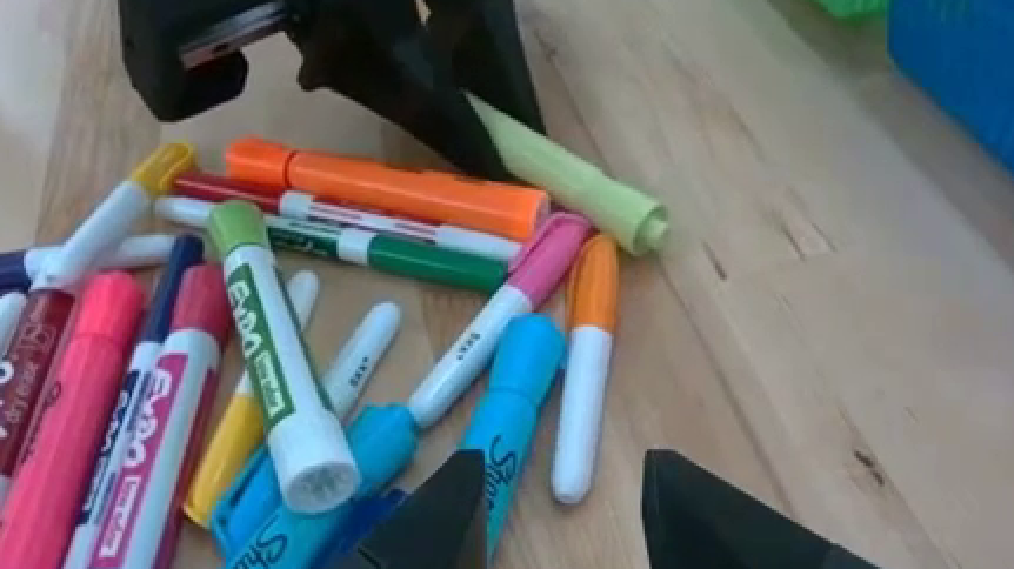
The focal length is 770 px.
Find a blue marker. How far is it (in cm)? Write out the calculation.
Position in the image: (490, 422)
Edge pixels: (472, 420), (529, 440)
Size in pixels = sqrt((529 - 472)^2 + (440 - 420)^2) = 60 px
True size ≈ 1.6 cm
Depth = focal length * true size / size in pixels = 770 * 1.6 / 60 = 20.5 cm
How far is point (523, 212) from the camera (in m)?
0.243
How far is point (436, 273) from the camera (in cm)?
24.4
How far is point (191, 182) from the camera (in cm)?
27.8
